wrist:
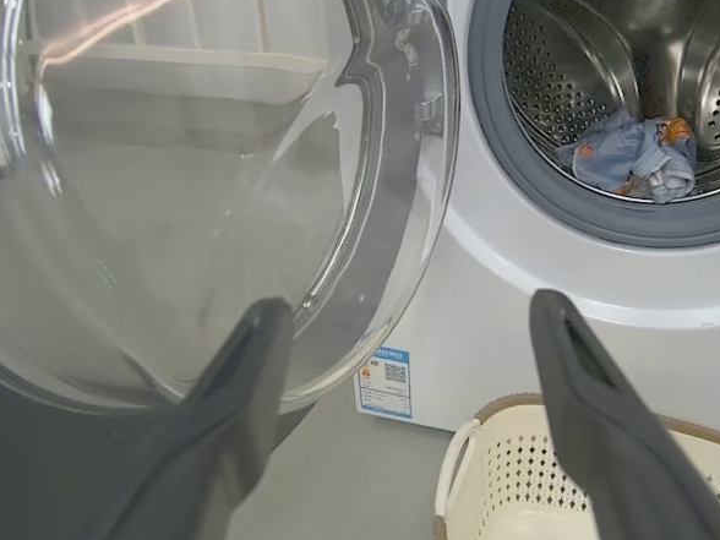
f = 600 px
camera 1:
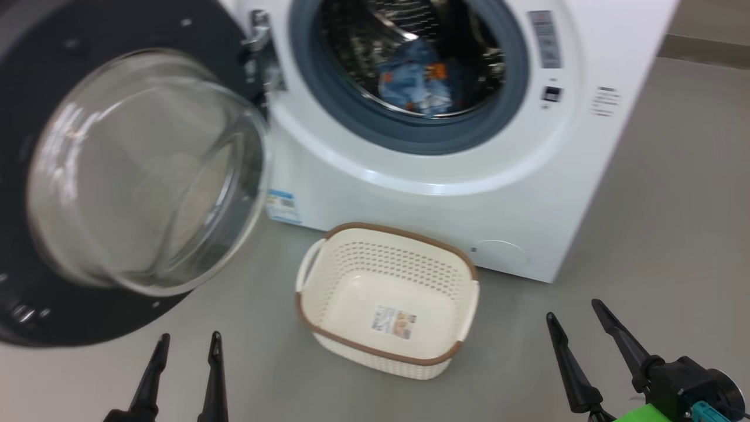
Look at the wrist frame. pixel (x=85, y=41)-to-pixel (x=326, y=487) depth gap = 47.5 cm
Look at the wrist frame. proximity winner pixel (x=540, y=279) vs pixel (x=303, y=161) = pixel (x=303, y=161)
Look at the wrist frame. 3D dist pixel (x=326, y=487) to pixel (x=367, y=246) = 39.0 cm
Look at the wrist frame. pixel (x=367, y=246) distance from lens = 40.3 cm
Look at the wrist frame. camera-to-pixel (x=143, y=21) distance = 23.6 cm
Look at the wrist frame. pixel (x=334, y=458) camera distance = 72.9 cm
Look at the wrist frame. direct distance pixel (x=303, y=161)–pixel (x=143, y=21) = 12.4 cm
